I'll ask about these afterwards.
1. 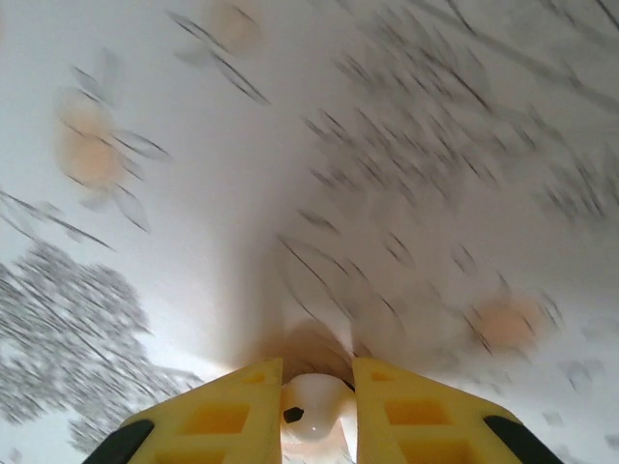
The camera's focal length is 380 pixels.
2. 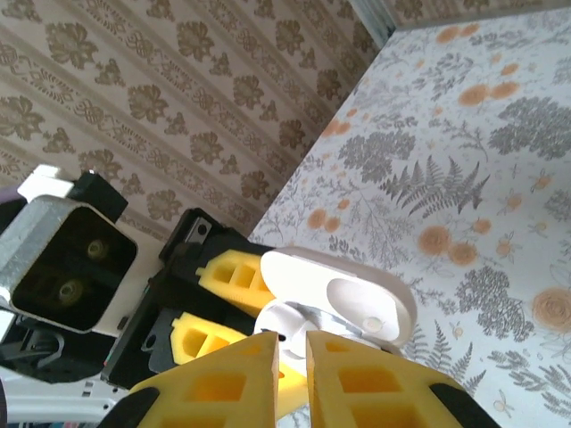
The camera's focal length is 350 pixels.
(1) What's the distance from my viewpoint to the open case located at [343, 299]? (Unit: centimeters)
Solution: 10.9 centimeters
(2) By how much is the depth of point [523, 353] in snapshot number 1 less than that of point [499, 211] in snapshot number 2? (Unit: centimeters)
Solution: 30.8 centimeters
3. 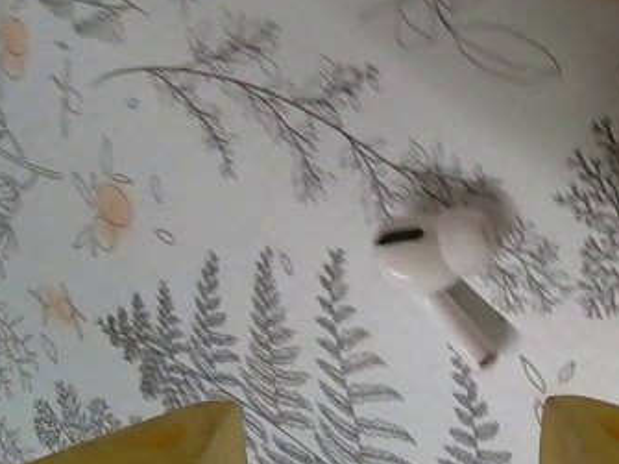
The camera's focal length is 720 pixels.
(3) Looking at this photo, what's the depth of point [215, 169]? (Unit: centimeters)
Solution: 17.3 centimeters
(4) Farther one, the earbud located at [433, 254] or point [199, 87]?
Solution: Point [199, 87]
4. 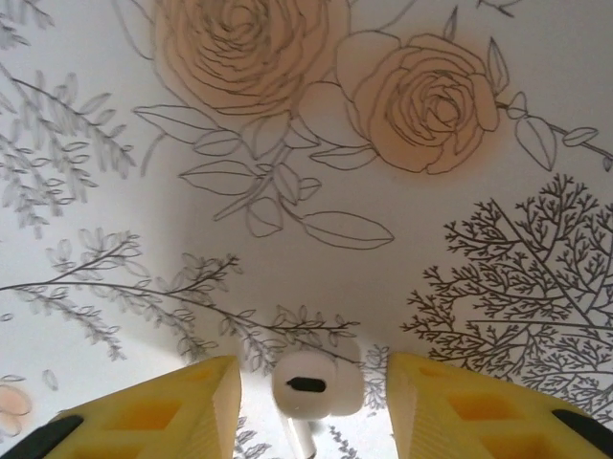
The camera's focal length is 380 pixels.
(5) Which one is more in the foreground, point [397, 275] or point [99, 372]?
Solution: Point [397, 275]
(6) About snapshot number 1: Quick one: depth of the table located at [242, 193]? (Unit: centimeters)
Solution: 8.4 centimeters
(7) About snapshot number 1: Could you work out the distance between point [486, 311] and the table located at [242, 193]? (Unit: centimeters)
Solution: 6.4 centimeters
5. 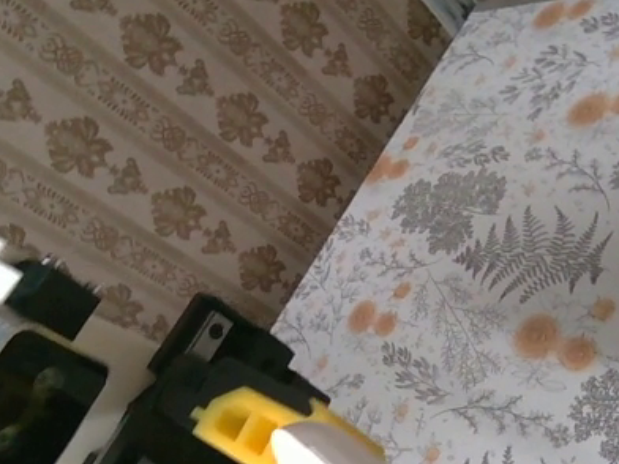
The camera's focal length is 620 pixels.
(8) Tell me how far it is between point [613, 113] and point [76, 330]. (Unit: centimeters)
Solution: 52.7 centimeters
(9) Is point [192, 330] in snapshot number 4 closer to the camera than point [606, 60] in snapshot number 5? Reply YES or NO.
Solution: YES
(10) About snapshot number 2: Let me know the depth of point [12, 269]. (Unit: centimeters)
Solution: 11.3 centimeters
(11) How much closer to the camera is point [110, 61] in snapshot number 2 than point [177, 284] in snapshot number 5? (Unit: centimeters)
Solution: 21.9 centimeters
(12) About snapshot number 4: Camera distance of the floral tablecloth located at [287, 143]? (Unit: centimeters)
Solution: 8.1 centimeters
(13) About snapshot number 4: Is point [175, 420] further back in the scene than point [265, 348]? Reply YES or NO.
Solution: NO
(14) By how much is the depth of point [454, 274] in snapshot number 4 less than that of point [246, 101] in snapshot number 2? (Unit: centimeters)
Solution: 62.4 centimeters
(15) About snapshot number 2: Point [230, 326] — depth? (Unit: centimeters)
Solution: 17.3 centimeters
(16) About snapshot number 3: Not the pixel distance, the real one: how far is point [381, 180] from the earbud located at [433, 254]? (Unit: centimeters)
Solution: 2.3 centimeters
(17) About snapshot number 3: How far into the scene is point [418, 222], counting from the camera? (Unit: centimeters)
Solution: 13.3 centimeters
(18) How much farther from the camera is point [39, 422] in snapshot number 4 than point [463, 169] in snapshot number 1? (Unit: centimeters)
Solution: 3.4 centimeters
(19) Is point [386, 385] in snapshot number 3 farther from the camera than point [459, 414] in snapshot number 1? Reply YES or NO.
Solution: YES
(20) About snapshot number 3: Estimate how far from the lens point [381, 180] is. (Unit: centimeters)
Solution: 14.6 centimeters
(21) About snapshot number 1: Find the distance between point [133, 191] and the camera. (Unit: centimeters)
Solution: 8.5 centimeters
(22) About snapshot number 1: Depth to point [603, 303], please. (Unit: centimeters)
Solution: 8.8 centimeters
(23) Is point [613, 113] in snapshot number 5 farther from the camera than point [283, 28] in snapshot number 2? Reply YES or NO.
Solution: NO
